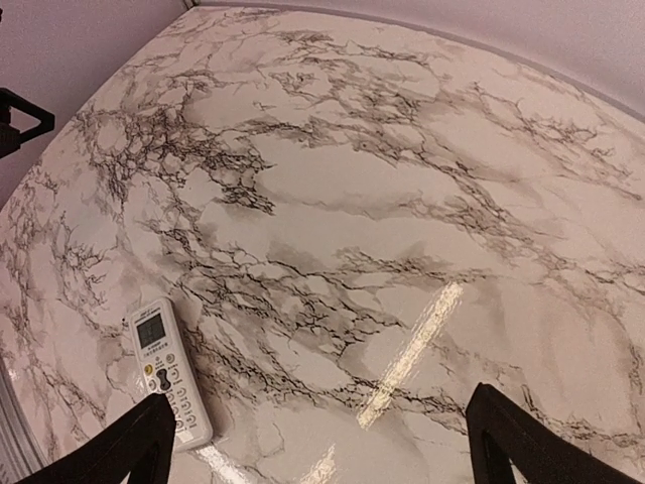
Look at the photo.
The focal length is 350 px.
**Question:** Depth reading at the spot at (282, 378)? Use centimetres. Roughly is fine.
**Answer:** 25 cm.

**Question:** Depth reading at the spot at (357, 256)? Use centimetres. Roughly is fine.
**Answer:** 28 cm.

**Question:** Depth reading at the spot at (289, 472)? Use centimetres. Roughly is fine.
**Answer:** 22 cm.

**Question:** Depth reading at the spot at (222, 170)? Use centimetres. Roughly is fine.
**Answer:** 36 cm.

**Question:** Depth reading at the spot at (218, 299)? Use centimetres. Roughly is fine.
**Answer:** 29 cm.

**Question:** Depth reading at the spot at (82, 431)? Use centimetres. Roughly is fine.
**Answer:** 26 cm.

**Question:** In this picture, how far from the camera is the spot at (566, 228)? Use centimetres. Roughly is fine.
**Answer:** 24 cm.

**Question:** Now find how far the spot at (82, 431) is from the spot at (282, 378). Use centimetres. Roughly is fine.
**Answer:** 23 cm.

